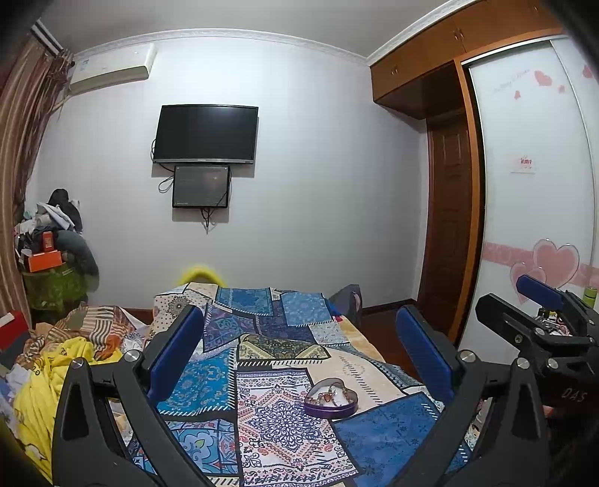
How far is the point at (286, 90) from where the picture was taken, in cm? ~155.3 centimetres.
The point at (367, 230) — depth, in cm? ~194.9 centimetres.
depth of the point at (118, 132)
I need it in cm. ~117.6 centimetres.
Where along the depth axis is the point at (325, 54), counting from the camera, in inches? ~63.0 inches.
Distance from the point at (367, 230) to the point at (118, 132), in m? ~2.218 metres.
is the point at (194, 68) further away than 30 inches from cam Yes.
